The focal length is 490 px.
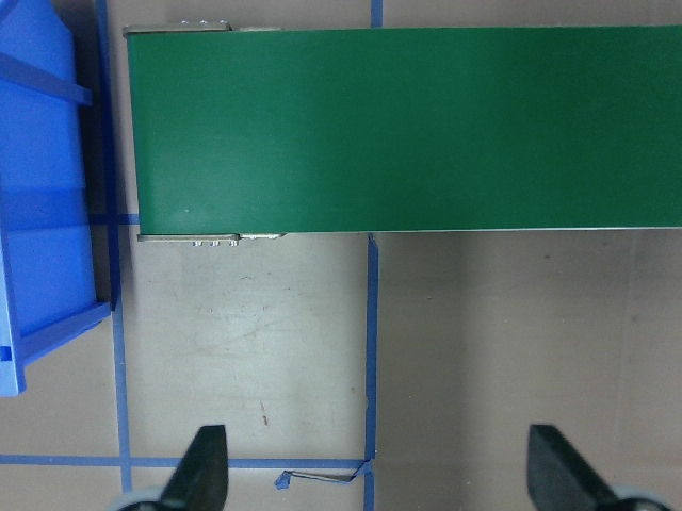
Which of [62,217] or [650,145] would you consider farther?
[62,217]

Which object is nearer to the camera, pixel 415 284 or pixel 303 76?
pixel 303 76

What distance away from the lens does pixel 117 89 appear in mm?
438

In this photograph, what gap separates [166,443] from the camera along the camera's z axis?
48.4cm

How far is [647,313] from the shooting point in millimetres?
464

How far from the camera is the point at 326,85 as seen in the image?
1.223ft

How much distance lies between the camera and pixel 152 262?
460 mm

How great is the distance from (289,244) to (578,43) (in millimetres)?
284

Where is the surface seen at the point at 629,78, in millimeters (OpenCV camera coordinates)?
(216, -136, 374)

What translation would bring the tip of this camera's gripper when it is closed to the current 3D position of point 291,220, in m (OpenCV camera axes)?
(-0.053, -0.086, 0.223)

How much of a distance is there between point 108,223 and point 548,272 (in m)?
0.409

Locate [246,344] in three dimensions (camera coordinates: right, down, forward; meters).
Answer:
(-0.092, 0.083, 0.471)

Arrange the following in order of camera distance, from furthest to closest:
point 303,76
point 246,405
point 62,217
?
point 246,405 > point 62,217 > point 303,76

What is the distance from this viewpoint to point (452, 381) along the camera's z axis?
18.68 inches

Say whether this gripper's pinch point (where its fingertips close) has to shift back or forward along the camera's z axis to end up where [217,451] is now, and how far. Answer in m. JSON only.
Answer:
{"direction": "back", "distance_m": 0.025}

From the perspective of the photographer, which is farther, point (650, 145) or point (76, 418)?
point (76, 418)

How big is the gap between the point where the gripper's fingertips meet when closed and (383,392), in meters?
0.325

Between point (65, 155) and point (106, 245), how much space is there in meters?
0.088

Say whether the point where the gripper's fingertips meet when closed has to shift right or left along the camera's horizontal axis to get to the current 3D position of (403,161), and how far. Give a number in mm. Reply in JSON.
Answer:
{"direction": "right", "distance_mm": 33}

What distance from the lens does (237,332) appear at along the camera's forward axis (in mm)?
469

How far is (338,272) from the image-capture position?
0.460m

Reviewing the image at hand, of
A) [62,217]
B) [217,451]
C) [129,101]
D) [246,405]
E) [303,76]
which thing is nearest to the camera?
[217,451]

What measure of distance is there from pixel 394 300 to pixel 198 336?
0.189m

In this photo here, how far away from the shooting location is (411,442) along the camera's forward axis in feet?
1.584

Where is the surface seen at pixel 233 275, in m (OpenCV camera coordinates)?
(-0.103, 0.017, 0.461)

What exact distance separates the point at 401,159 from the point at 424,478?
31.6 centimetres

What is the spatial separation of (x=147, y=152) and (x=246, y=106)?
0.275ft
